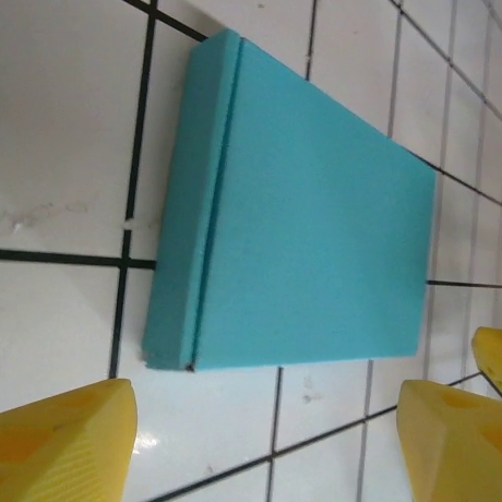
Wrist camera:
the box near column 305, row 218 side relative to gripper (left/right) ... right
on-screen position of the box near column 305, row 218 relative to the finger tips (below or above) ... above
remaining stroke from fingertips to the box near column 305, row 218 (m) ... 0.11
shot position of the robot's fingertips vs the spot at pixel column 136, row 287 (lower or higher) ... lower
